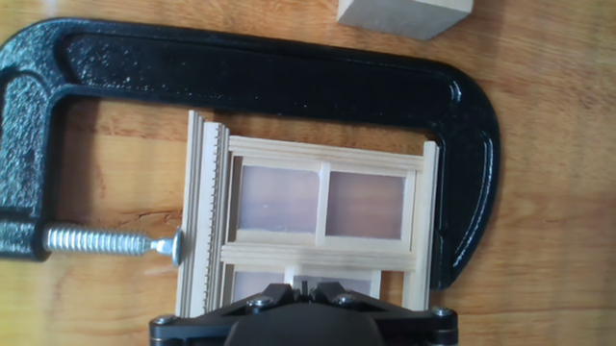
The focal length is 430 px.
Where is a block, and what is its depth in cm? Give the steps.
Pixel: (411, 18)
Opposite edges: (338, 19), (460, 19)
Apparent size = 460 − 338 = 122 px
Real size ≈ 7.0 cm
Distance from the camera = focal length × real size ÷ apparent size = 430 × 7.0 ÷ 122 = 24.7 cm
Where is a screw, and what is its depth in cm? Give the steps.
Pixel: (67, 238)
Opposite edges: (43, 242), (179, 247)
Apparent size = √((179 − 43)² + (247 − 242)²) = 136 px
Real size ≈ 7.0 cm
Distance from the camera = focal length × real size ÷ apparent size = 430 × 7.0 ÷ 136 = 22.1 cm
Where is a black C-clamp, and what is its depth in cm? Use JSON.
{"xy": [69, 57], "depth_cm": 23.8}
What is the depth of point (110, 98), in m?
0.253
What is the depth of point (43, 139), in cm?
23.4
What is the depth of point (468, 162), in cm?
26.9
